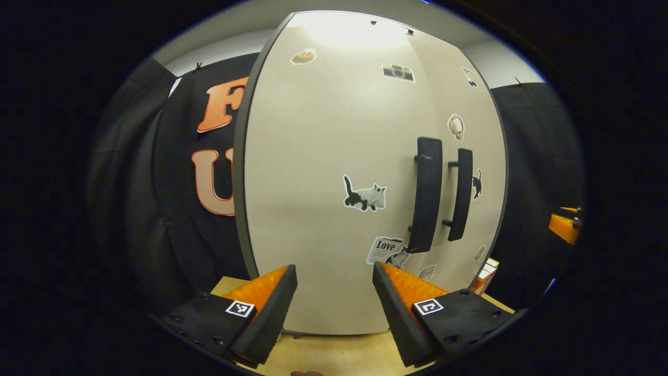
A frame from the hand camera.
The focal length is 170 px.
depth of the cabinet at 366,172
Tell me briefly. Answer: It's 18.8 centimetres away.
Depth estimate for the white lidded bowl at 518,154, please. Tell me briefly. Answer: I don't see the white lidded bowl anywhere in the frame.
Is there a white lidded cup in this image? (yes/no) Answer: no
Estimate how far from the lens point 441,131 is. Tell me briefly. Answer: It's 19.0 centimetres away.
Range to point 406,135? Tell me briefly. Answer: Roughly 18.5 centimetres.
